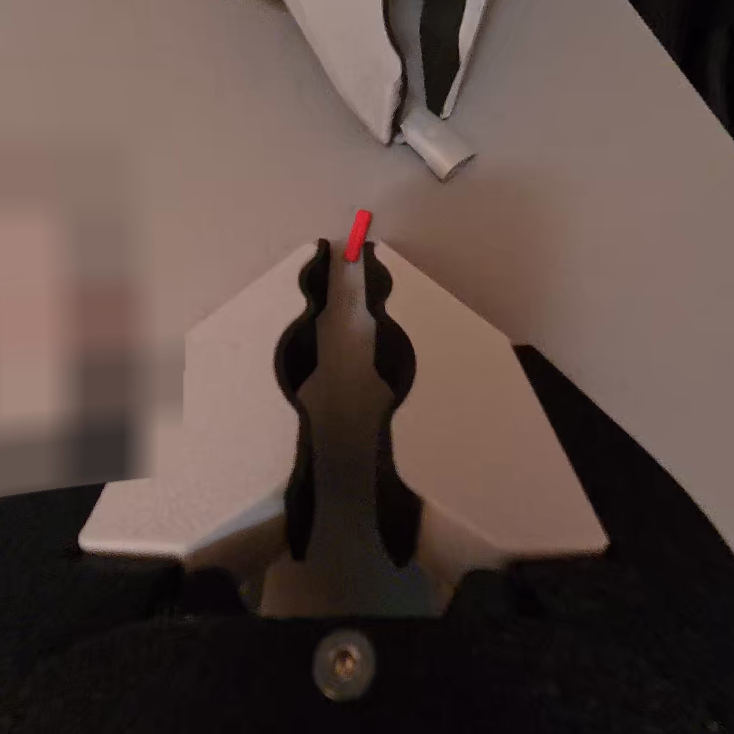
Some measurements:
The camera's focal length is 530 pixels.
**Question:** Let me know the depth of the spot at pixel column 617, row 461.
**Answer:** 79 mm

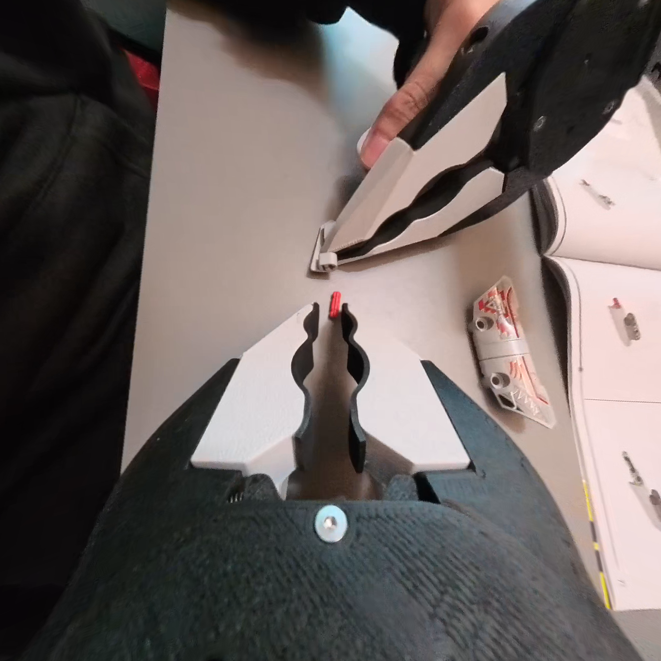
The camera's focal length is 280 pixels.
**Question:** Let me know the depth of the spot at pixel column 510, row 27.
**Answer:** 96 mm

